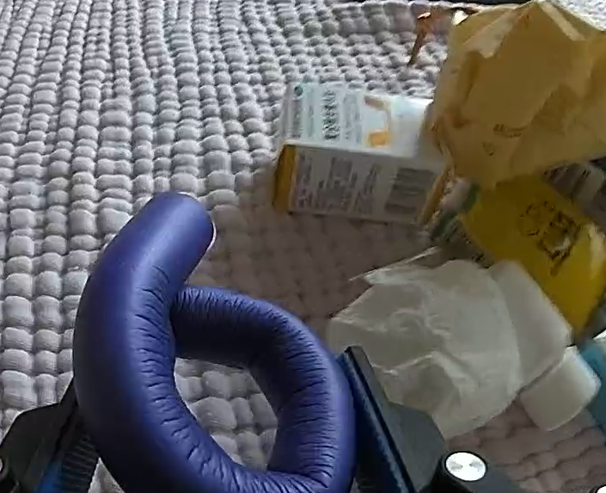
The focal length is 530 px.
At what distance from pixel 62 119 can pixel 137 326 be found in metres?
0.169

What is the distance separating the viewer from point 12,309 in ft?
0.507

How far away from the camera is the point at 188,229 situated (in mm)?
104

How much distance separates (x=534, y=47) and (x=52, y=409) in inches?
6.35

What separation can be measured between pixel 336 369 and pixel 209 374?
0.069 metres

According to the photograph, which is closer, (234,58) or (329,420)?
(329,420)

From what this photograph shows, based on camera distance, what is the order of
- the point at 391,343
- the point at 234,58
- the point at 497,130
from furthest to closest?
the point at 234,58
the point at 497,130
the point at 391,343

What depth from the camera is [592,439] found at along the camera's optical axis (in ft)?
0.528

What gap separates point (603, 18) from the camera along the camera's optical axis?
0.423 meters

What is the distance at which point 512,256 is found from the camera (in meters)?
0.181

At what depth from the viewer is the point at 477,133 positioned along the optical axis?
163 millimetres

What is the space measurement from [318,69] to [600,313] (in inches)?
7.02

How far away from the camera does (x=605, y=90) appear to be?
154 mm

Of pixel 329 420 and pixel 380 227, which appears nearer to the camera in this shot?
pixel 329 420

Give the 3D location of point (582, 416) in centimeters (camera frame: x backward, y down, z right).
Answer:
(-16.4, 6.0, 10.2)

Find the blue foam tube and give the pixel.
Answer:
[199, 368]

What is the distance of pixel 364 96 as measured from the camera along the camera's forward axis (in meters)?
0.191

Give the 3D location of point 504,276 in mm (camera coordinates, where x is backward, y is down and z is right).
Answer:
(-156, 9, 63)
